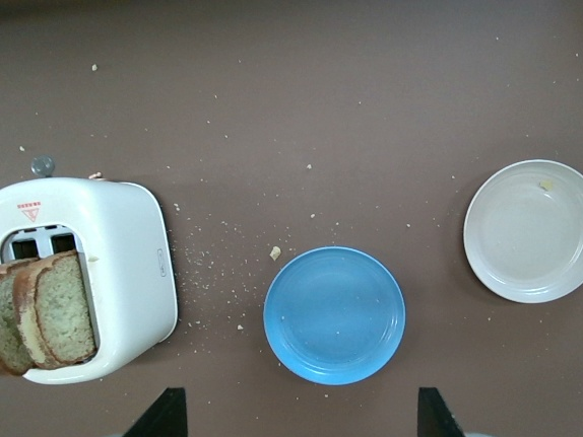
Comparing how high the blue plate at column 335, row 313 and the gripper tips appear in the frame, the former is higher.
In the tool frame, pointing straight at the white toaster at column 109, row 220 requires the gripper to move up.
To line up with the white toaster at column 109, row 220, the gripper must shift left.
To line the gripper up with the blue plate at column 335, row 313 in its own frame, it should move 0.020 meters right and 0.068 meters down.
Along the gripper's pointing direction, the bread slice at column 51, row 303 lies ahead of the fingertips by 0.200 meters.
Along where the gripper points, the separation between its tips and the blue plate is 0.399 meters.
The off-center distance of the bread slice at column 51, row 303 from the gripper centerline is 0.249 meters left.
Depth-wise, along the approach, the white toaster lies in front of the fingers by 0.264 meters.
